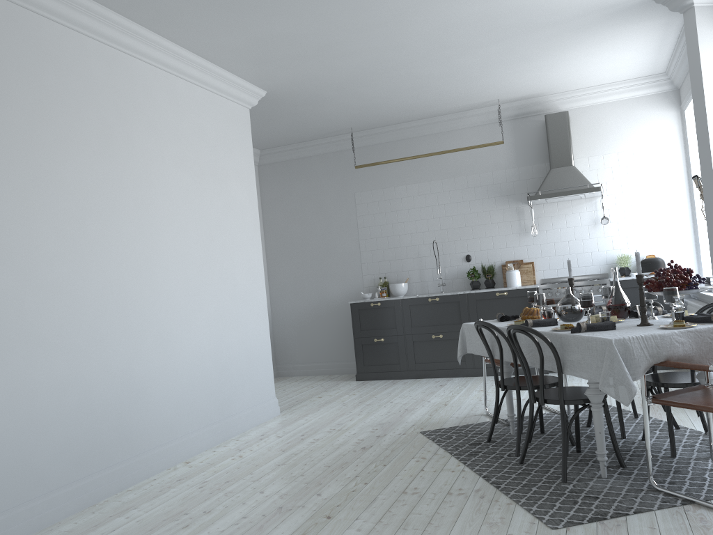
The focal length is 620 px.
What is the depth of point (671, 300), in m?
3.441
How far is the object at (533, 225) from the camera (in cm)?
770.6
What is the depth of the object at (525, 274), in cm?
781.9
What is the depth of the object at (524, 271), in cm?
787.0
